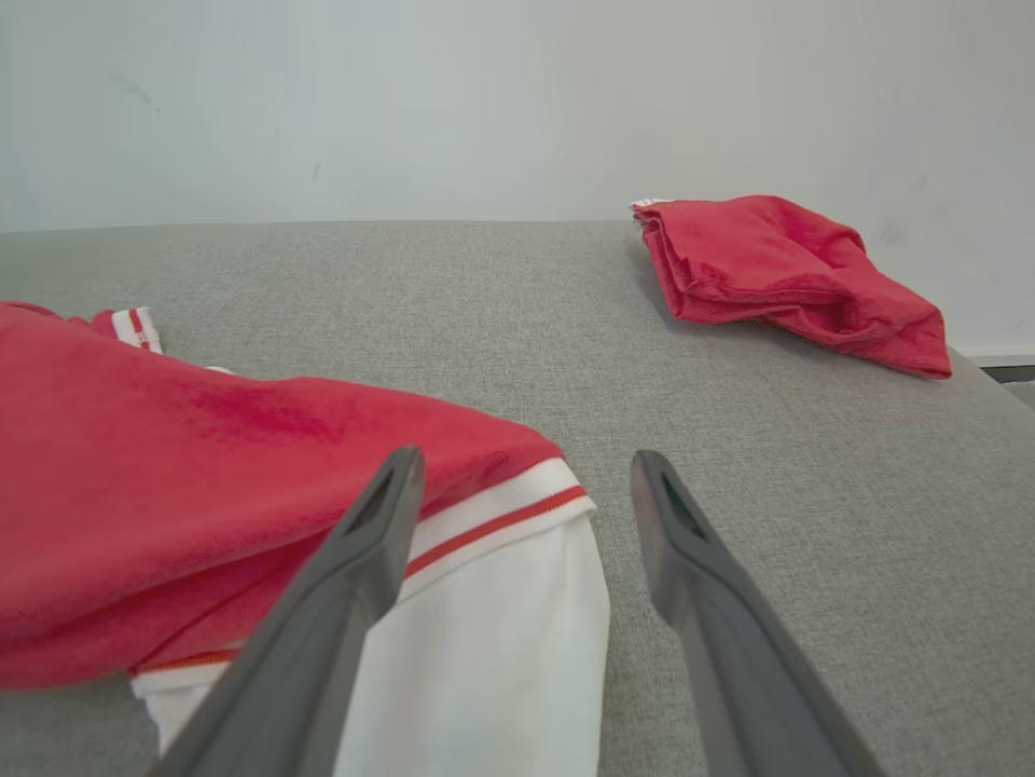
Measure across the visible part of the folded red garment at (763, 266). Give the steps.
True size ≈ 15.8 cm
Opposite edges: (642, 238), (937, 307)
Apparent size = √((937 - 642)² + (307 - 238)²) = 303 px
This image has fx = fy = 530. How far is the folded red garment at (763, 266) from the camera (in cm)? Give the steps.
Depth = focal length × true size / apparent size = 530 × 15.8 / 303 = 27.6 cm
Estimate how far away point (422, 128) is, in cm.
55.2
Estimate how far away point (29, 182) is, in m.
0.527
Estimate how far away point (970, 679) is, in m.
0.157
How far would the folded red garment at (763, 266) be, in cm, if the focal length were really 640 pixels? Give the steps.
Depth = focal length × true size / apparent size = 640 × 15.8 / 303 = 33.4 cm
